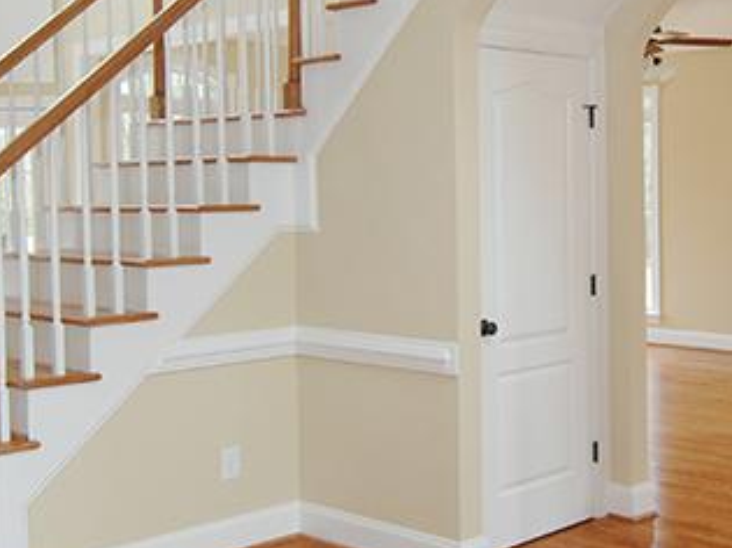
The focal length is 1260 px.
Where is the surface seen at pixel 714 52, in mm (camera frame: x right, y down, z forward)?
(3036, -1949, 10755)

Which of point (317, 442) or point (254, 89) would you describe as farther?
point (254, 89)

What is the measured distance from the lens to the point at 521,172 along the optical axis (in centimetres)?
506

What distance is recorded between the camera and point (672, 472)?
6304 millimetres

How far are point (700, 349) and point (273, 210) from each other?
6630mm

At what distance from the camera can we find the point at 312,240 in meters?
5.36

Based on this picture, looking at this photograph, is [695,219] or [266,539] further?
[695,219]

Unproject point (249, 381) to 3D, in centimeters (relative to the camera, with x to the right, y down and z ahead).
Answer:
(-46, 44, 530)

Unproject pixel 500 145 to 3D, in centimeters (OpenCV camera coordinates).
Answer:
(53, -51, 495)

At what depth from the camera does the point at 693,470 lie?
6331mm

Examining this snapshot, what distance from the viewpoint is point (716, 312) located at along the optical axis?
10.9 metres

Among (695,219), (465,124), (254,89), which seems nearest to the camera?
(465,124)

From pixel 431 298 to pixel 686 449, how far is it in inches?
105

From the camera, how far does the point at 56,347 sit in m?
4.75

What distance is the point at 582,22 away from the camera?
5.22m

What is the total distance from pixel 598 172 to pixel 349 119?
3.57 ft

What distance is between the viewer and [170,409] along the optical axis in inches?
198

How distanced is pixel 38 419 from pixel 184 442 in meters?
0.62

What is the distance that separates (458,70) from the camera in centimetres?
474

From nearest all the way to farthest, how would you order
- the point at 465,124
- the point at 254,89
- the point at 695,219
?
the point at 465,124, the point at 254,89, the point at 695,219

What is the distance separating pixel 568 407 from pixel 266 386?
1.26m

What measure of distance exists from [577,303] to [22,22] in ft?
16.4
